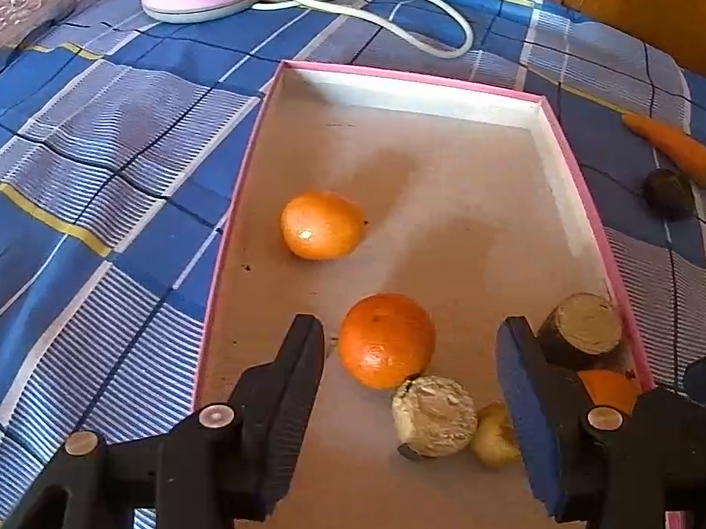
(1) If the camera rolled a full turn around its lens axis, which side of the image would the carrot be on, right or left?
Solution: right
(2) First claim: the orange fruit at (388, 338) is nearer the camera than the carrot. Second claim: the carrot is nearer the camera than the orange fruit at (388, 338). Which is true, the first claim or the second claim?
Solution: the first claim
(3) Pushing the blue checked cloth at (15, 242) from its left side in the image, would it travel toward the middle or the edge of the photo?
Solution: the middle
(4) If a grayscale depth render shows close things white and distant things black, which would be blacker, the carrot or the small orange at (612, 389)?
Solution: the carrot
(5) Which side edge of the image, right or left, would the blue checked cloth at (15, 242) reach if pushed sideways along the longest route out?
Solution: right
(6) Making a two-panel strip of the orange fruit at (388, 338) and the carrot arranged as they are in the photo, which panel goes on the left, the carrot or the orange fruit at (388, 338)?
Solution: the orange fruit
